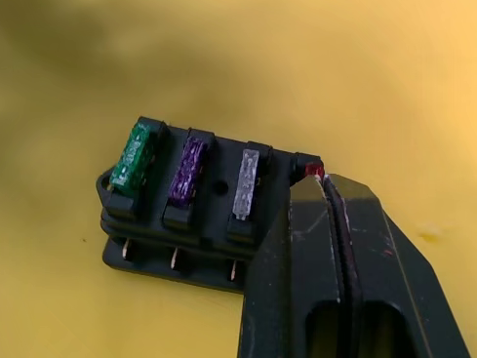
Suppose this photo were printed on window glass so it reads correctly from indoors. Seen from indoors, is the green fuse near [128, 174] to the left or right of the pale greyish fuse near [243, 202]? Left.
Suppose the green fuse near [128, 174] gets carried past the pale greyish fuse near [243, 202] to its far side. Would it go right or left across the image? Right.
